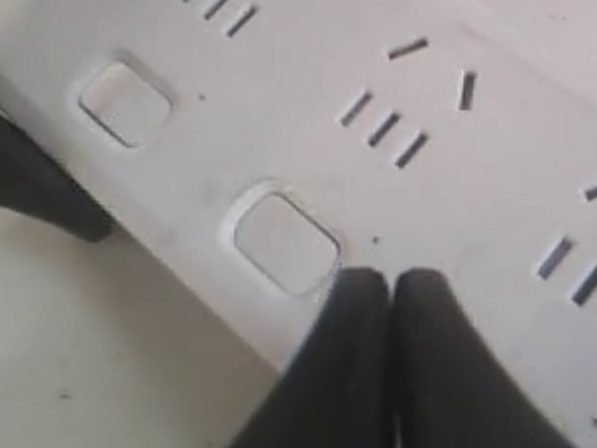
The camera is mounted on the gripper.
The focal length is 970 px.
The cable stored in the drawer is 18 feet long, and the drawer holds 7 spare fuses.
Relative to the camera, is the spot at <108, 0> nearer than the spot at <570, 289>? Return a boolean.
False

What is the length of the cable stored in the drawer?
18 feet

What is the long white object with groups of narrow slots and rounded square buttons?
A power strip

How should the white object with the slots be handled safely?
Grip it by its outer casing and keep metal tips out of the slots.

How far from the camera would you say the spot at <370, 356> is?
3.9 in.

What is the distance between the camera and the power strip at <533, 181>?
5.3 in.

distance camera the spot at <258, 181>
5.7 in.

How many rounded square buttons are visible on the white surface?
Two

